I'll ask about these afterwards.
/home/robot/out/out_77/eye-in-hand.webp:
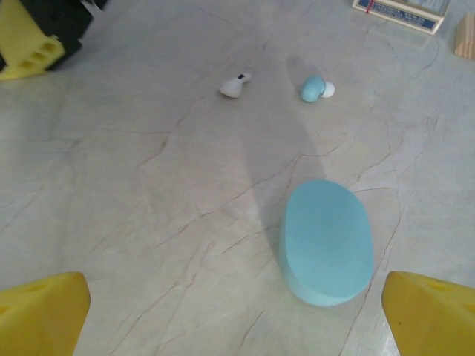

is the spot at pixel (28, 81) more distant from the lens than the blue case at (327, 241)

yes

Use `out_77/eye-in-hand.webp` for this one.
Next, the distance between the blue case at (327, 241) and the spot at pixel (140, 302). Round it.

9 centimeters

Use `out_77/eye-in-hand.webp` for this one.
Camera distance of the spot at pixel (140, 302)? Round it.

13 centimeters

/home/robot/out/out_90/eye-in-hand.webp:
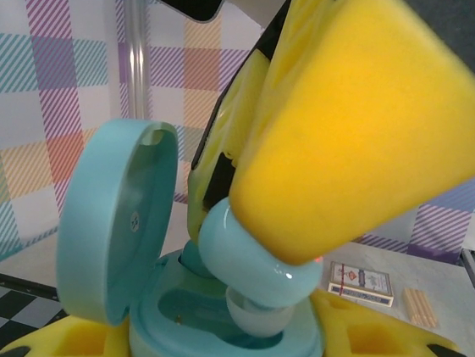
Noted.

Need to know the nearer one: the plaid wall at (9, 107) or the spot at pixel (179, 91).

the plaid wall at (9, 107)

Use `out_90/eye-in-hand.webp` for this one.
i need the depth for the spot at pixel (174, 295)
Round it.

7 centimeters

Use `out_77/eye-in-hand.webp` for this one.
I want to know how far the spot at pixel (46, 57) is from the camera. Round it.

20 centimeters

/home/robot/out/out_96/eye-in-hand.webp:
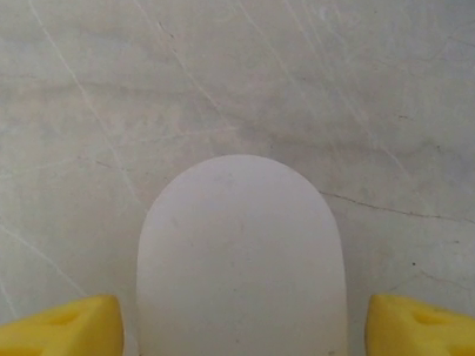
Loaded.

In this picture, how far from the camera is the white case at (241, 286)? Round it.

8 centimeters

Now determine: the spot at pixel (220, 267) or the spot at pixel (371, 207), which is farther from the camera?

the spot at pixel (371, 207)

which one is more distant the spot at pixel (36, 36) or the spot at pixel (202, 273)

the spot at pixel (36, 36)

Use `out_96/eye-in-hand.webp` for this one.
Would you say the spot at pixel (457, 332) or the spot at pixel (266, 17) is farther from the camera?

the spot at pixel (266, 17)

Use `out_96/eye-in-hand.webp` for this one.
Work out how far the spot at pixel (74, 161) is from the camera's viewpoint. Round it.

11 centimeters

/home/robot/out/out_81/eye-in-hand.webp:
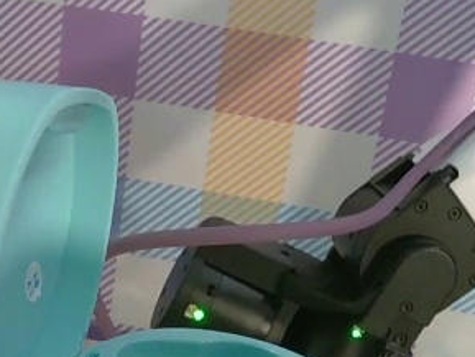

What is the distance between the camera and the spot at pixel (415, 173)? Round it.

33 centimeters

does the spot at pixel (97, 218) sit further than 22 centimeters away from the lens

no

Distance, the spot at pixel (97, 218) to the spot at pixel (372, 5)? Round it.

61 centimeters

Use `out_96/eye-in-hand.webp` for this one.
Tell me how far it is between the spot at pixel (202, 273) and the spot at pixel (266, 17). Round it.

7 centimeters

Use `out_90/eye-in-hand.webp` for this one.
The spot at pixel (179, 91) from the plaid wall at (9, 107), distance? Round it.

36 centimeters

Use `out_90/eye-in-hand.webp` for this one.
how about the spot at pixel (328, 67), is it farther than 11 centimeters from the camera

no

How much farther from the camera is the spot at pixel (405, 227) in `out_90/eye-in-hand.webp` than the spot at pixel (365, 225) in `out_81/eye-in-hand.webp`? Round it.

35 centimeters

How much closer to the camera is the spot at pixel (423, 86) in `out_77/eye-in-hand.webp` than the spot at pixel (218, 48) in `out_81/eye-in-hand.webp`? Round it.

45 centimeters

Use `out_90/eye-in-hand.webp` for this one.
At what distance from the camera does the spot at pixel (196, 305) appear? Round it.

7 centimeters

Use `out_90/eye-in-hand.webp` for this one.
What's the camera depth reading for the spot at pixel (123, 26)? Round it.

74 centimeters

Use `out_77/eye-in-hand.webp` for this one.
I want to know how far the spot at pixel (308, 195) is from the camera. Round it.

15 centimeters

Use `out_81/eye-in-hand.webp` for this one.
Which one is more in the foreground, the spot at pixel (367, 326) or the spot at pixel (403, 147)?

the spot at pixel (367, 326)

